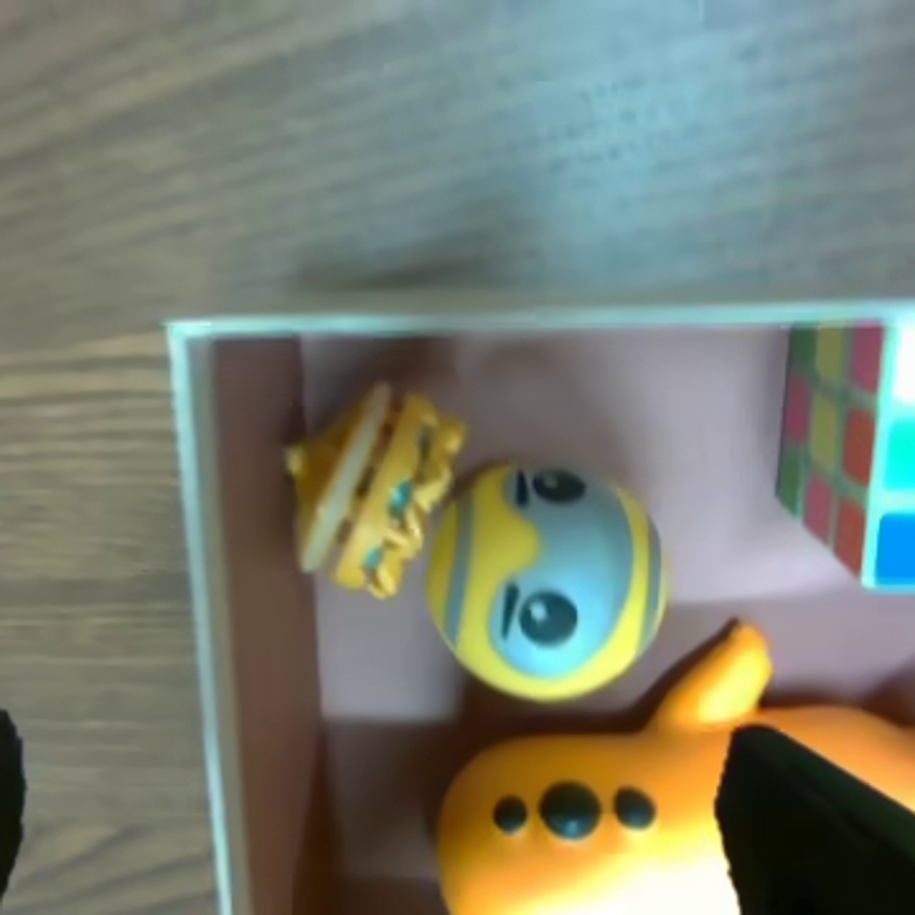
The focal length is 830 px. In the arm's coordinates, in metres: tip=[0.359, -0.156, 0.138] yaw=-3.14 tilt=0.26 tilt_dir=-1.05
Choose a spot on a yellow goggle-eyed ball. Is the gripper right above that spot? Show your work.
Yellow goggle-eyed ball: at (545, 593)
Going straight down, the gripper lands at: (427, 513)
Error right in the picture ≈ 0.026 m
Error up in the picture ≈ -0.013 m
Picture right, in the arm's axes = (cos(yaw), sin(yaw)) = (cos(-3.14), sin(-3.14)) = (-1.000, -0.002)
Picture up, in the arm's axes = (-sin(yaw), cos(yaw)) = (0.002, -1.000)
Move = error right × picture right + error up × picture up = 0.026 × (-1.000, -0.002) + (-0.013) × (0.002, -1.000) = (-0.026, 0.013) m
Goal = tip + move = (0.359, -0.156) + (-0.026, 0.013) = (0.333, -0.143) m
Distance to move = √((-0.026)² + 0.013²) = 0.029 m
Lined up (within 0.02 m)? 0.029 ≥ 0.02, so no
